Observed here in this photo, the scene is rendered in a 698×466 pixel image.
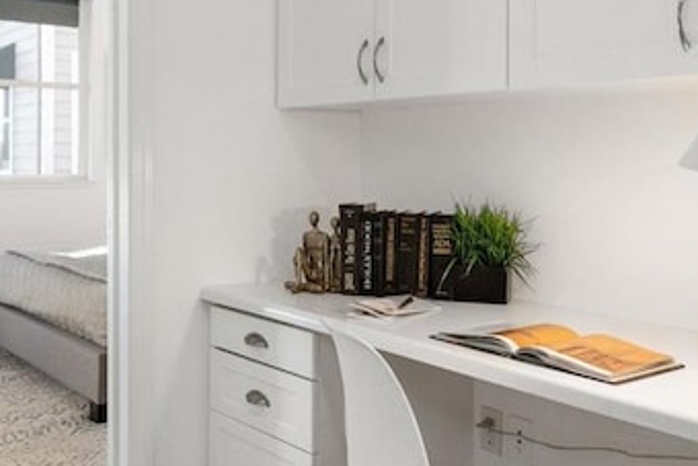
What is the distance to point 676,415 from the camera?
135 centimetres

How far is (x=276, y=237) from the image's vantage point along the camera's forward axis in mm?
2607

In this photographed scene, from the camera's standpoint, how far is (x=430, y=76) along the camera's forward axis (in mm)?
2105

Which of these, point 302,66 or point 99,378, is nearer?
point 302,66

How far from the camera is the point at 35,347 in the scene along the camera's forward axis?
13.3 ft

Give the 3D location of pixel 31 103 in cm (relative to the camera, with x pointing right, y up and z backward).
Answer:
(-243, 99, -614)

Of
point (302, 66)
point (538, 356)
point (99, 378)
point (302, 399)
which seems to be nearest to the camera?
point (538, 356)

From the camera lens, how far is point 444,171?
2542mm

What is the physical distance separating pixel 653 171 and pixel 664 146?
0.06 metres

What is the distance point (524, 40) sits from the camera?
1.87 metres

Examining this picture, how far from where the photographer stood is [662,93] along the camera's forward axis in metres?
1.98

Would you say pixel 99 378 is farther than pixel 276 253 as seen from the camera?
Yes

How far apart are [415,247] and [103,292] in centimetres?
180

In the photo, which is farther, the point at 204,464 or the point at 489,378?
the point at 204,464

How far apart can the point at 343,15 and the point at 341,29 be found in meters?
0.04

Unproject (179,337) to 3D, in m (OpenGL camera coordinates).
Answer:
(-0.49, -0.30, -2.42)

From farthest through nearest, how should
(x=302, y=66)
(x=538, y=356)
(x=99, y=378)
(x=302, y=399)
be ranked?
1. (x=99, y=378)
2. (x=302, y=66)
3. (x=302, y=399)
4. (x=538, y=356)

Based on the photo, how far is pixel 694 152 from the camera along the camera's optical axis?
4.23 feet

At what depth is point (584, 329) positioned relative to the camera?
201 cm

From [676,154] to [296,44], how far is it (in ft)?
3.69

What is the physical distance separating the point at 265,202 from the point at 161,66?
1.76 feet

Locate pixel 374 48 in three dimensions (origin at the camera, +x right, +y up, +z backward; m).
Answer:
(0.07, 0.51, -2.26)

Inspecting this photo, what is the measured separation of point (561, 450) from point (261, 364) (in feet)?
2.70
